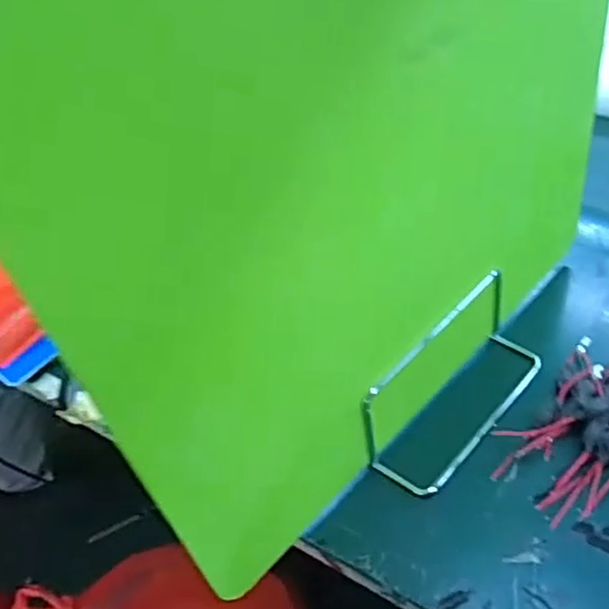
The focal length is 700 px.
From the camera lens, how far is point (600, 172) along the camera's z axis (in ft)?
2.25

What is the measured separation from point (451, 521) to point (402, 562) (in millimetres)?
41

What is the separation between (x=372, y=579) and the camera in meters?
0.43

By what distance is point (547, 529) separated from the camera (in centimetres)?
42.2

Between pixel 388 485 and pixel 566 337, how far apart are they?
0.604ft

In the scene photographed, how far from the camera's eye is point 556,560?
0.41 m

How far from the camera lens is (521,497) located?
44.0 cm

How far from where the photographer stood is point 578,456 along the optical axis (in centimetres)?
44.3

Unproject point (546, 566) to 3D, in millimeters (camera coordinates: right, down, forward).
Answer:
(150, 162, 405)

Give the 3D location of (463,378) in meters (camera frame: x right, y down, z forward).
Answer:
(0.123, 0.056, 0.512)

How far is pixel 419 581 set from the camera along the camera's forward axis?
41.7 cm

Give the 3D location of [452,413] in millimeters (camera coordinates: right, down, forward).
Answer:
(110, 79, 493)

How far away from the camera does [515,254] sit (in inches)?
20.58

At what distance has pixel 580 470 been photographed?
437mm
